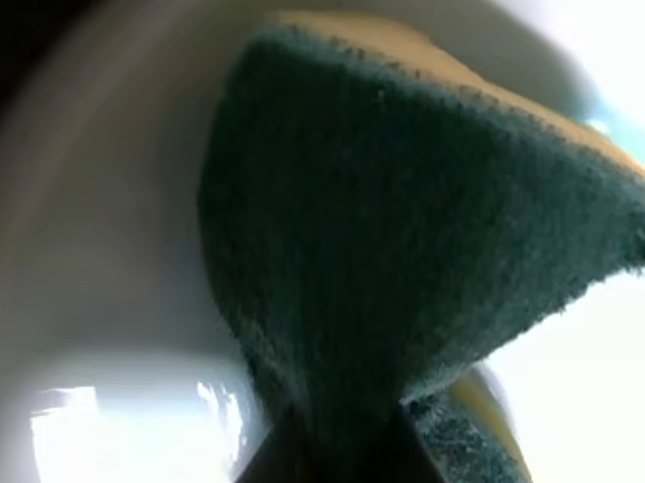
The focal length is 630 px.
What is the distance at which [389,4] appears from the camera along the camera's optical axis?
92 mm

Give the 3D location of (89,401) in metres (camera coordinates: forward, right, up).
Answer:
(0.106, -0.039, -0.026)

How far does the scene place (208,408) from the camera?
109 millimetres

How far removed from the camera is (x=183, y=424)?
0.362ft

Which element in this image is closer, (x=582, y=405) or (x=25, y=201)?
(x=25, y=201)

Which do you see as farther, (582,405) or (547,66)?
(582,405)

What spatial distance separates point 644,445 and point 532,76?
84mm

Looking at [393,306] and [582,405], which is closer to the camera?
[393,306]

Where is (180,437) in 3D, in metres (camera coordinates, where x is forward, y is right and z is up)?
(0.111, -0.025, -0.034)

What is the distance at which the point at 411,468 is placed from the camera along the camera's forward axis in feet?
0.233

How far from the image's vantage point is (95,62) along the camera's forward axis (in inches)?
3.46

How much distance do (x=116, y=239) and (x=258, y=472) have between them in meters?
0.045

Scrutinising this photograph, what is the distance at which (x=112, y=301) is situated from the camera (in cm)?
10.1

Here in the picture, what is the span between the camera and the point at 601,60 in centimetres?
10.2

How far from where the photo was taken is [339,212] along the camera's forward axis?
82 mm

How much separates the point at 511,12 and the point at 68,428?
0.099 m

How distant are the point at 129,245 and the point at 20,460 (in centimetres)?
4.3

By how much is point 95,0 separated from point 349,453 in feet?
0.237

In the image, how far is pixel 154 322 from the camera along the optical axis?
0.103 m

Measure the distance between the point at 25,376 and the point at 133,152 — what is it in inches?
1.65

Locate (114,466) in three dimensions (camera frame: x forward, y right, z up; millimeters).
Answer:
(111, -36, -39)
